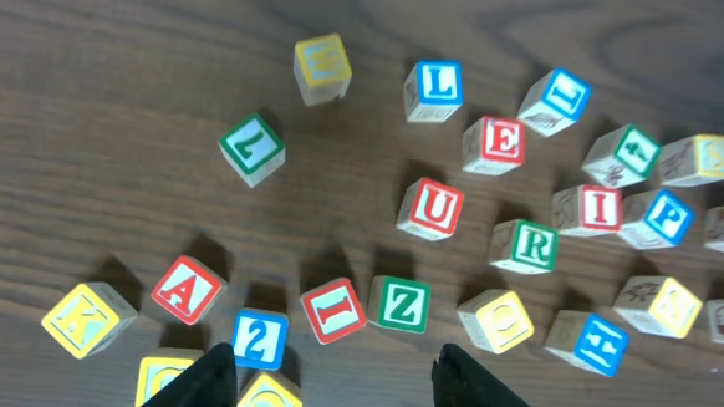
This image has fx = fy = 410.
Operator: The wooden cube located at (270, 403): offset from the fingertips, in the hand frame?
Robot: 0.034 m left, then 0.117 m down, then 0.087 m forward
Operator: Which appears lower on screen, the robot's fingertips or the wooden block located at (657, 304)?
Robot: the robot's fingertips
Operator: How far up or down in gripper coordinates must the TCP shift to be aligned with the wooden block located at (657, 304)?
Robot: 0.091 m down
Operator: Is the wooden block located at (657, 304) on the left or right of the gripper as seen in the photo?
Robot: right
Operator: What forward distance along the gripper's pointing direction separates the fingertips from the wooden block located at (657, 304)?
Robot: about 0.143 m
